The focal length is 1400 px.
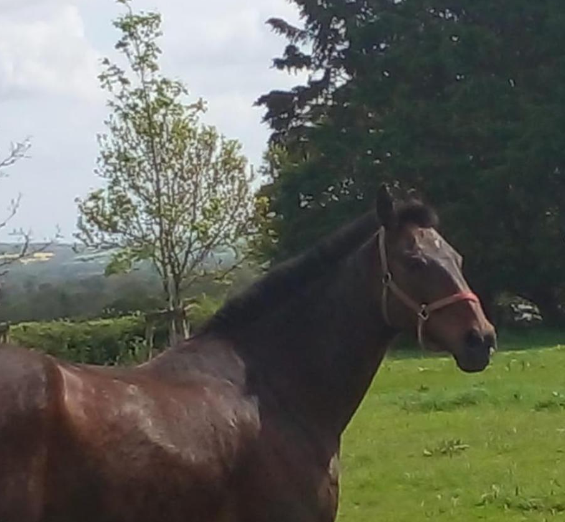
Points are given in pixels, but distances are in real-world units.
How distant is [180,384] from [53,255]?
109ft

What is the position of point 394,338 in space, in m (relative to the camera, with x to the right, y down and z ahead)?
(0.53, 0.37, 6.63)

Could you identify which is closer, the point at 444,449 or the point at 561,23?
the point at 444,449

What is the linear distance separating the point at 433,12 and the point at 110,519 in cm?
3530

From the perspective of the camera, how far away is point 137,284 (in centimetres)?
3916

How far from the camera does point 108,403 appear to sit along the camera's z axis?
5702 millimetres

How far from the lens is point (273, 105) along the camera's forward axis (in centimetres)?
4189

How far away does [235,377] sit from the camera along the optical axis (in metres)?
6.30

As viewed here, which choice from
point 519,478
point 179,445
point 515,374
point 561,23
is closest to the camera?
point 179,445

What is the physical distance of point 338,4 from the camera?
41.1 meters

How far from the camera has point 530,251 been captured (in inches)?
1443

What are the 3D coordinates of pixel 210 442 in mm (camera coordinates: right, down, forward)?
(-307, 770, 5906)

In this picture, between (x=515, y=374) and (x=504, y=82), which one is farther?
(x=504, y=82)

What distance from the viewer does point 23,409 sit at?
17.7 ft

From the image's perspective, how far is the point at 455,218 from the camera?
121 ft

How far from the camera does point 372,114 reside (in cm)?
3939

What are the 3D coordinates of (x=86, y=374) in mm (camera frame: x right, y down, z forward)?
(-817, 473, 5844)

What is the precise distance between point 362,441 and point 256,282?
1069 cm

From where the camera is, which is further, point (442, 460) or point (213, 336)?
point (442, 460)

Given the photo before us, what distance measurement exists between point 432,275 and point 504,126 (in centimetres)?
3099

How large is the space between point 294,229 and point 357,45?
5688mm

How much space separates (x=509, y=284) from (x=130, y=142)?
420 inches

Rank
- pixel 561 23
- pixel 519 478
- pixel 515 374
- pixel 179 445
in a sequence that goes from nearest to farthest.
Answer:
pixel 179 445, pixel 519 478, pixel 515 374, pixel 561 23
